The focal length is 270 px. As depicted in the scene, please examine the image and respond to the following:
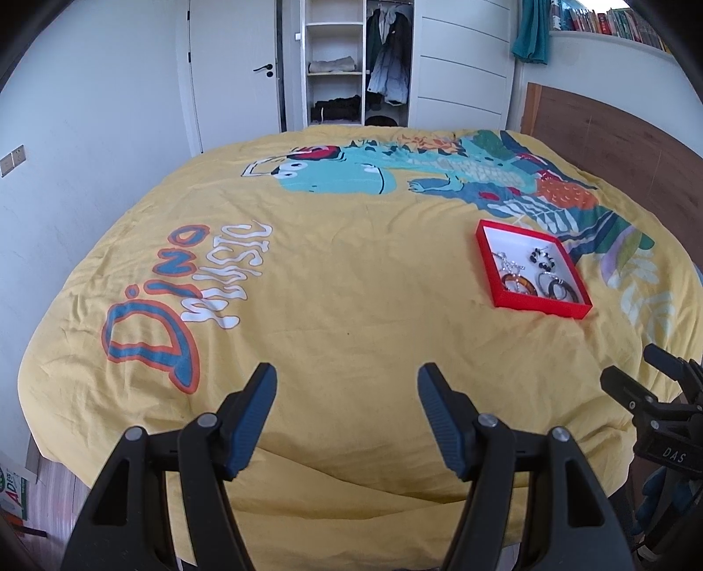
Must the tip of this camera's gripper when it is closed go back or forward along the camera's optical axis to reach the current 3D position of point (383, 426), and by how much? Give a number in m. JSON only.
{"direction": "forward", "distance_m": 0.114}

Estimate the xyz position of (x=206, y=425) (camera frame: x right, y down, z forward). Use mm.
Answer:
(-43, 40, 68)

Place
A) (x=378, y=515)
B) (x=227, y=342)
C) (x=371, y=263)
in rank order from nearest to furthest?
1. (x=378, y=515)
2. (x=227, y=342)
3. (x=371, y=263)

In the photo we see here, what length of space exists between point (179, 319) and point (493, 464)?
1.266 ft

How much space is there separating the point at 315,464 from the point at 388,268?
304 mm

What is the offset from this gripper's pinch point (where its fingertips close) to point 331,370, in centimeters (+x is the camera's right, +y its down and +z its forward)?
(-1.8, 4.9, 16.1)

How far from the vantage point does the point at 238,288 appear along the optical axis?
375 millimetres

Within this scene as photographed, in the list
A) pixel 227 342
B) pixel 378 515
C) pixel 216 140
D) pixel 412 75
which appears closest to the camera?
pixel 378 515

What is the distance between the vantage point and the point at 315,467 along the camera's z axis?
8.48 inches

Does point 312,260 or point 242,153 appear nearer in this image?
point 312,260

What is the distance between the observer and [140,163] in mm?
1251

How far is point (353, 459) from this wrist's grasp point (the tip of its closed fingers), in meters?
0.149

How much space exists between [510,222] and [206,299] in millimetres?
638

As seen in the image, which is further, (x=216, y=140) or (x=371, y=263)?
(x=216, y=140)

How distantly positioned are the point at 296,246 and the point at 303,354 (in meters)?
0.223

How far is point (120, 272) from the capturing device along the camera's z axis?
1.340ft

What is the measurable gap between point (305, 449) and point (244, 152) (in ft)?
3.571

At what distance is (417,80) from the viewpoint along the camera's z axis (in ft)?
3.976

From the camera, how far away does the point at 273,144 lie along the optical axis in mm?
996

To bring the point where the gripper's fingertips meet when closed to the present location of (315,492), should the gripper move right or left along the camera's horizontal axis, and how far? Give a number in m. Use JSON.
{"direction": "left", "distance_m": 0.028}

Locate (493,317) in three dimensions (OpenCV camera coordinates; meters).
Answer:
(0.208, 0.032, 0.345)

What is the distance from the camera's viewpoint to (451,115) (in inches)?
52.91

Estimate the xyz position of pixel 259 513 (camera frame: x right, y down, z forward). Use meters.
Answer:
(-0.077, 0.192, 0.168)

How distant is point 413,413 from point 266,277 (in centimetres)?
28.5

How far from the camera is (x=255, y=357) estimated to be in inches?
11.64

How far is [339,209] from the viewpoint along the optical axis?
1.797 feet
